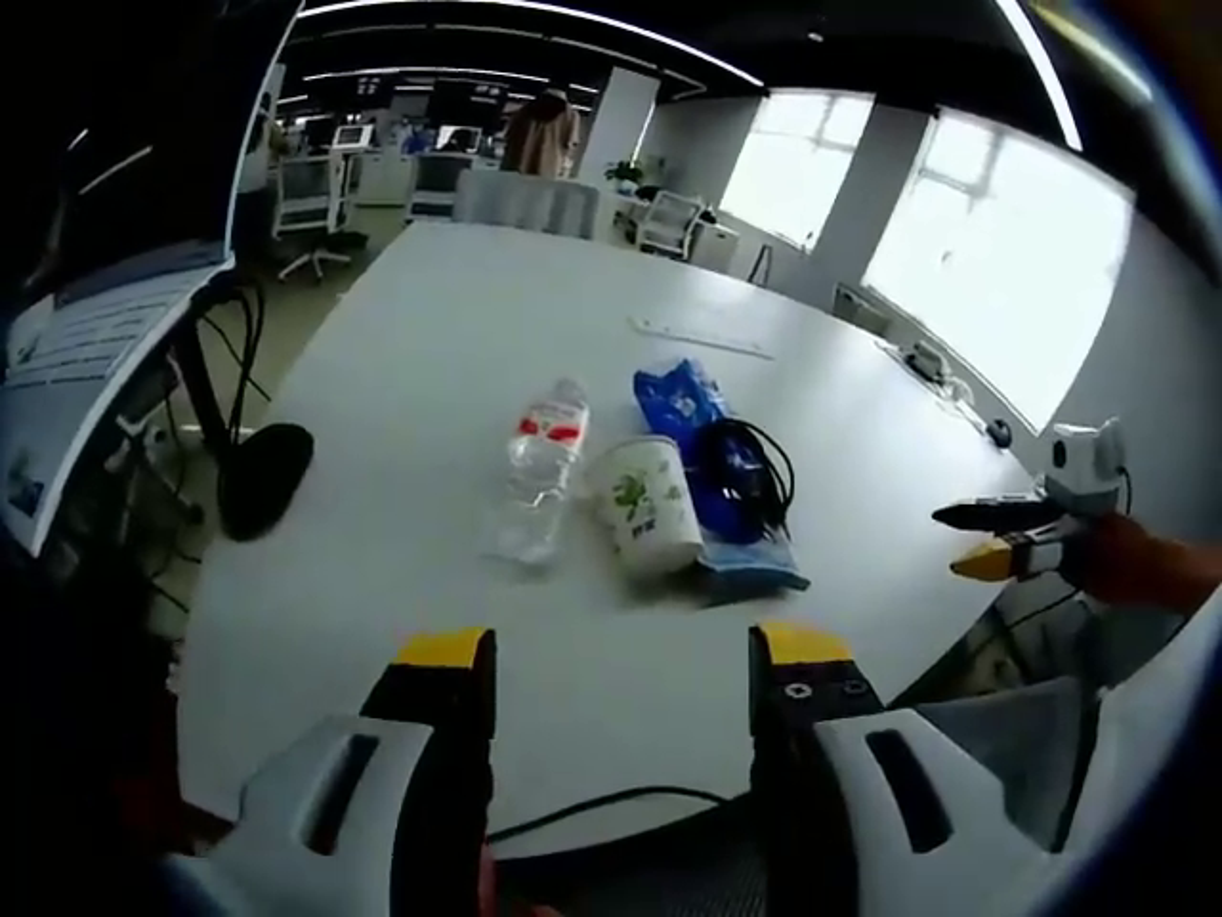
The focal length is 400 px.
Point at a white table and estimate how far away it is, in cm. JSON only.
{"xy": [440, 325], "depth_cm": 44.6}
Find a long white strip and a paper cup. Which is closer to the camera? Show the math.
Long white strip: pixel (703, 339), depth ≈ 65.5 cm
Paper cup: pixel (646, 503), depth ≈ 25.1 cm
Comparison: 25.1 < 65.5
Answer: paper cup
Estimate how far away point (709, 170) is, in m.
4.092
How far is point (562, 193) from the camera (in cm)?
100.2
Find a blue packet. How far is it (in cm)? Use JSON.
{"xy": [688, 405], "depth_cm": 39.2}
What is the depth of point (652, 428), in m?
0.369
